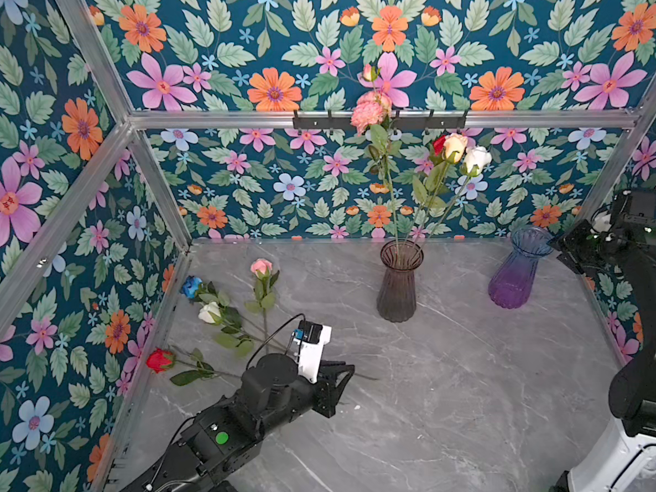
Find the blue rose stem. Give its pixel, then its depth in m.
(192, 288), 1.059 m
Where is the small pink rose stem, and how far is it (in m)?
(264, 301), 1.066 m
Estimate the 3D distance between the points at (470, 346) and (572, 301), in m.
0.33
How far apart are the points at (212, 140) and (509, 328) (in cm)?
87.8
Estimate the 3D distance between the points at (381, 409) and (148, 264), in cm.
71.9
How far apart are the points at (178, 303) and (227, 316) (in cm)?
17.0
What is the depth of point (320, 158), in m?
1.05
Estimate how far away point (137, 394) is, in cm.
97.5
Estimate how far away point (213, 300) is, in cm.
104.5
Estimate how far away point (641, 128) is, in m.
0.95
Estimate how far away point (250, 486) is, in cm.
80.6
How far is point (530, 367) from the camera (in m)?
0.96
